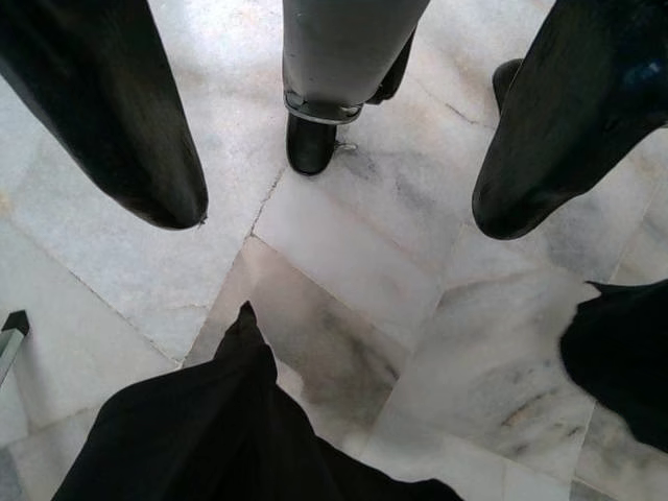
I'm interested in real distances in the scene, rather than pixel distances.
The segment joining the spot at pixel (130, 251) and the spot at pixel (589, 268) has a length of 68.4 cm.
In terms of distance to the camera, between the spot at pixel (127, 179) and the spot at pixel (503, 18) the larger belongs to the spot at pixel (503, 18).
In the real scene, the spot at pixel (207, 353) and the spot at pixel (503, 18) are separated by 65.6 cm, point to point.
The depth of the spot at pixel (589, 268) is 62.7 cm.
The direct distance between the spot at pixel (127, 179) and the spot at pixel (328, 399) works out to 59.8 cm.
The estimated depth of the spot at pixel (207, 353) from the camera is 60.8 cm.
